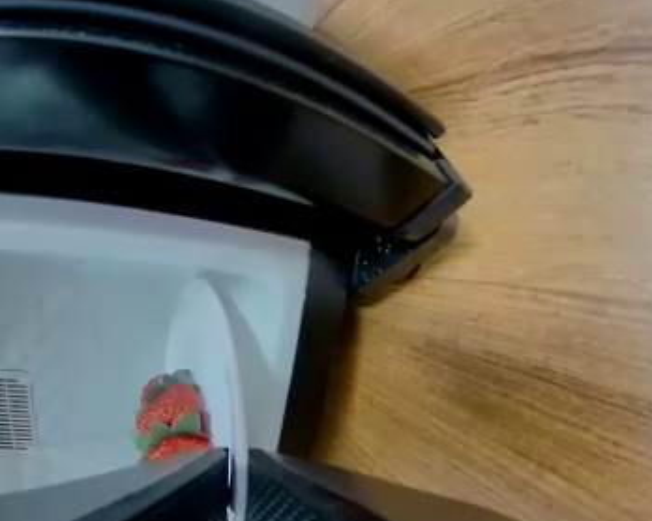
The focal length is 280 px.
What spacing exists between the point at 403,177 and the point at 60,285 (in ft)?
0.944

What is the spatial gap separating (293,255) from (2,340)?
0.975 ft

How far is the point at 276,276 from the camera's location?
0.334 ft

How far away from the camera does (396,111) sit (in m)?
0.074

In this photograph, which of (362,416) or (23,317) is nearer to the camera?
(362,416)

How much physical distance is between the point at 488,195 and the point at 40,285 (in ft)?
1.080

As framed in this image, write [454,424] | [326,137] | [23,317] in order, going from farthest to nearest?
[23,317], [454,424], [326,137]

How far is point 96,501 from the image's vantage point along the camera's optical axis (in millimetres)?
38

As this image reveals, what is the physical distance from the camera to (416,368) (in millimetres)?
116

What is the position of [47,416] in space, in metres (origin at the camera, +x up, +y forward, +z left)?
(-0.153, 0.168, 0.276)

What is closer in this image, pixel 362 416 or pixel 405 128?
pixel 405 128

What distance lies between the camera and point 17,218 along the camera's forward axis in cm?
4.9

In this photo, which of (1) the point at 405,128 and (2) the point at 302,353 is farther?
(2) the point at 302,353

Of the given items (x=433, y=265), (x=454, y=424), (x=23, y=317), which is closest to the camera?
(x=454, y=424)

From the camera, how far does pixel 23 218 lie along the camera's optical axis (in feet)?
0.163

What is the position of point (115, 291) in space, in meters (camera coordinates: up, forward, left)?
(-0.023, 0.222, 0.199)

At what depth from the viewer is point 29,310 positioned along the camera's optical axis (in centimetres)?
16.9

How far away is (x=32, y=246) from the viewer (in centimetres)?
5.4

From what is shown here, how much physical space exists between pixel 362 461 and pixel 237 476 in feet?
0.223

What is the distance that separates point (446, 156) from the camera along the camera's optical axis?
123mm

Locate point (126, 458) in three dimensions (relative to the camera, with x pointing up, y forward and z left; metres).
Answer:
(-0.219, 0.213, 0.213)

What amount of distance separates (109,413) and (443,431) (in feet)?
1.002

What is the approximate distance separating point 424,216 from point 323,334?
0.058m
